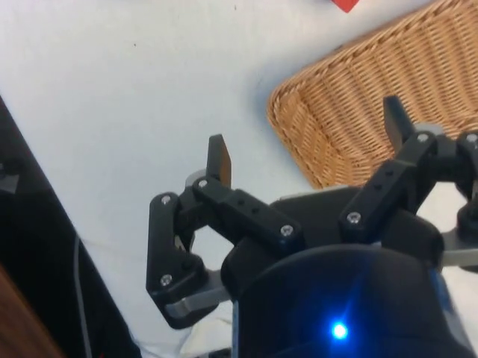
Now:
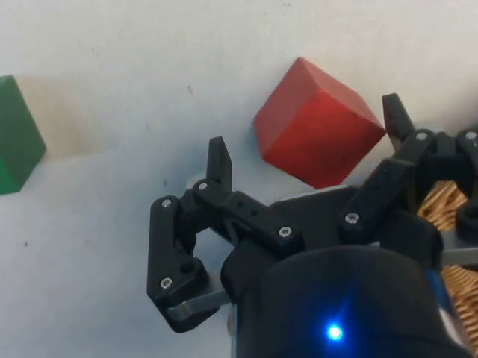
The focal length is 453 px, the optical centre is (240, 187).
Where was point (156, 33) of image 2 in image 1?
out of view
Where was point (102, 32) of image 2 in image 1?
out of view
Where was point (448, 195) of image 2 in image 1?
[423, 16]
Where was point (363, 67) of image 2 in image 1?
out of view
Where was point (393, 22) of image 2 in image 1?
out of view
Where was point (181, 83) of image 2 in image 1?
out of view
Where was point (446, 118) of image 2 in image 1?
out of view
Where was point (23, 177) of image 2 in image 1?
out of view
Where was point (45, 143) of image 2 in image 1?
out of view
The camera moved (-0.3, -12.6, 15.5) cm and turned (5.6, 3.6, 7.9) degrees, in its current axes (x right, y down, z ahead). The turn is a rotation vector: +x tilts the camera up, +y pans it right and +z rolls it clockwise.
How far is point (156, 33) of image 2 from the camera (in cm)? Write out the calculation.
Same point in image 1: out of view, so can't triangulate
Estimated depth ≈ 25.4 cm
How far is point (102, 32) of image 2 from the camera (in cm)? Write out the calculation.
Same point in image 1: out of view, so can't triangulate
Estimated depth ≈ 25.2 cm
